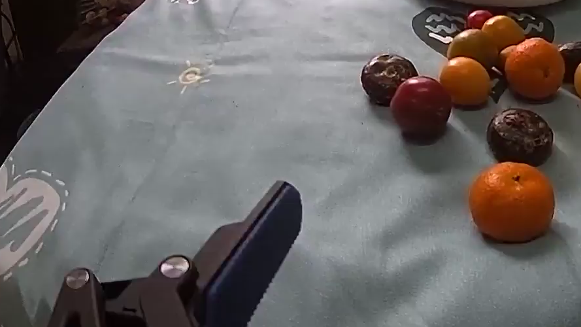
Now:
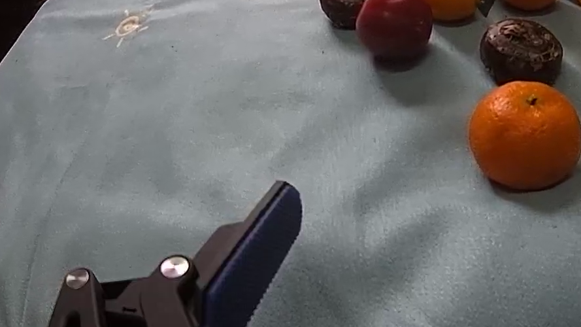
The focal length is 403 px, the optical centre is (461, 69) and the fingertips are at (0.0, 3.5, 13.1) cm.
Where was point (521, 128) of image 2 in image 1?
[506, 197]
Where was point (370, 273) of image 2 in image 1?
[388, 288]
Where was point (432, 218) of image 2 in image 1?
[436, 256]
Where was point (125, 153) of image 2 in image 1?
[193, 184]
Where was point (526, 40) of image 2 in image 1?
[523, 128]
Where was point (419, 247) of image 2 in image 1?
[425, 274]
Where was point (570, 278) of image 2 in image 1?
[528, 304]
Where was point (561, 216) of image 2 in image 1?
[529, 262]
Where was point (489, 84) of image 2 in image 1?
[491, 161]
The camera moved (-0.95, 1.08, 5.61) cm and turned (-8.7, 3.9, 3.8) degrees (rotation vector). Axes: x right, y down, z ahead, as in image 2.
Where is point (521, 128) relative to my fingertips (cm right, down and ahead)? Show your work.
In image 1: (506, 197)
Lens distortion: too large to triangulate
Estimated depth ≈ 13.9 cm
Right of the camera = (x - centre x) × depth / focal length = (521 - 461) × 13.9 / 403 = 2.1 cm
Down from the camera = (y - centre y) × depth / focal length = (128 - 69) × 13.9 / 403 = 2.0 cm
Offset = (right, down, depth) - fingertips = (2.1, 2.0, 13.9) - (0.0, 3.5, 13.1) = (2.1, -1.5, 0.8) cm
Is that point where the fingertips would close? maybe
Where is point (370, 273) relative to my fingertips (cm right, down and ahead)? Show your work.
In image 1: (388, 288)
Lens distortion: too large to triangulate
Estimated depth ≈ 11.4 cm
Right of the camera ≈ -2.9 cm
Down from the camera ≈ 6.5 cm
Offset = (right, down, depth) - fingertips = (-2.9, 6.5, 11.4) - (0.0, 3.5, 13.1) = (-2.9, 3.0, -1.7) cm
Is that point where the fingertips would close? no
